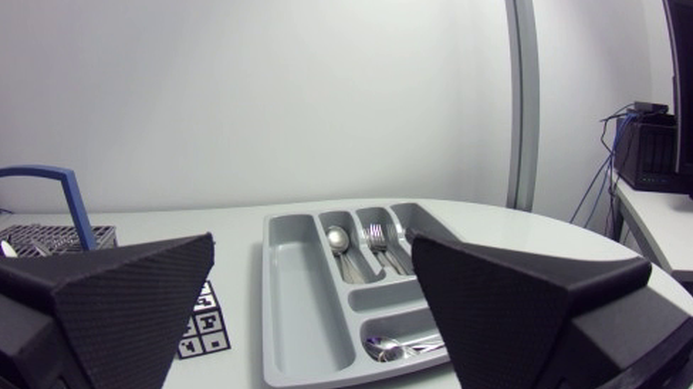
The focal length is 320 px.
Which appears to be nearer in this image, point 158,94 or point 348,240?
point 348,240

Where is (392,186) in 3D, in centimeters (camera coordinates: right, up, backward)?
(12.5, 2.0, -87.1)

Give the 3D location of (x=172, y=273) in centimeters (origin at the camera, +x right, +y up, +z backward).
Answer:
(-4.4, -2.1, -7.3)

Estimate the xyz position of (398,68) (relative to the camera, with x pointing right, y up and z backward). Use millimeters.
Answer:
(138, 320, -782)

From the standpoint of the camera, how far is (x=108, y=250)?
6.0cm

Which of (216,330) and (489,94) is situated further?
(489,94)

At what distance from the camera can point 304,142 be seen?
786 mm

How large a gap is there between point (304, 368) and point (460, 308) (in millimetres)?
267

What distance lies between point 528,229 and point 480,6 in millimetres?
649

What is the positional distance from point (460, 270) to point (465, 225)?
585 mm

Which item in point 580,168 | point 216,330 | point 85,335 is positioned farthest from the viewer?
point 580,168

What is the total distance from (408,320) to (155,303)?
30.0 centimetres

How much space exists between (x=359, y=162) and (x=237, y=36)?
1.455 feet

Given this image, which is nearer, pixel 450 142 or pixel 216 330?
pixel 216 330

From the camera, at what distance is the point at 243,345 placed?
1.047 ft

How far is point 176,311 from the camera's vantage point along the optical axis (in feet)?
0.24

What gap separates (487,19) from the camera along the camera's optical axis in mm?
791

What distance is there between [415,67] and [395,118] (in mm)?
148

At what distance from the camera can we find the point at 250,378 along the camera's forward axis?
10.71 inches

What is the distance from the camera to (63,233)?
0.29m

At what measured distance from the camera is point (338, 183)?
836mm

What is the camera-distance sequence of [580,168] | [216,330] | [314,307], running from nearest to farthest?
[216,330] → [314,307] → [580,168]

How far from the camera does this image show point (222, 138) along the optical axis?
0.74 meters
